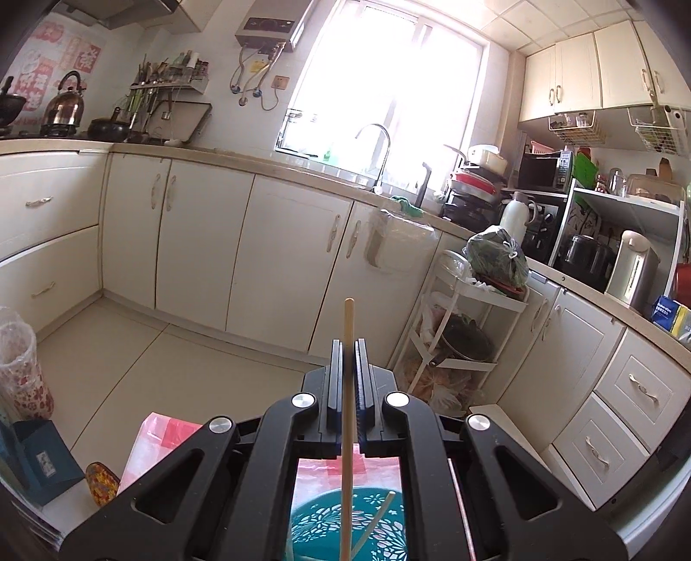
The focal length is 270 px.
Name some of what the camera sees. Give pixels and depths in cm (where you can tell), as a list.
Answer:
- teal flower-cut basket [320,532]
- white trolley [489,294]: 79.7 cm
- wooden chopstick [347,414]

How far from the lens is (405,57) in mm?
1228

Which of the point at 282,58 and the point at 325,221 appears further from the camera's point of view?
the point at 282,58

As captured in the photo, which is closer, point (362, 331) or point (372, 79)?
point (362, 331)

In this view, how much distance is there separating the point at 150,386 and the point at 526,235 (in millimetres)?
1751

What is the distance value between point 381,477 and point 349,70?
1.822 metres

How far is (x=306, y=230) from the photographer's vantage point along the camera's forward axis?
95.3cm

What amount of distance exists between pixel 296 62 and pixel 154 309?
1534 mm

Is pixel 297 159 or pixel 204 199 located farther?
pixel 297 159

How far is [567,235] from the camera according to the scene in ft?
2.893

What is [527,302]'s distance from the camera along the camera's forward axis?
87.4cm

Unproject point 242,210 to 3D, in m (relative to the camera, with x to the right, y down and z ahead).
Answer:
(-0.373, -0.255, 0.906)

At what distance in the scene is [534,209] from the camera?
0.962 m

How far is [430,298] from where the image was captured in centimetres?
98.3

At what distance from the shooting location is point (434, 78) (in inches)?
50.56

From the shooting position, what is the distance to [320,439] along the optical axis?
6.7cm

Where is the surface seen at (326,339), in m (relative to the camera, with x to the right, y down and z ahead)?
(-0.073, 0.252, 1.114)

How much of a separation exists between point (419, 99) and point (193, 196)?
4.603 ft
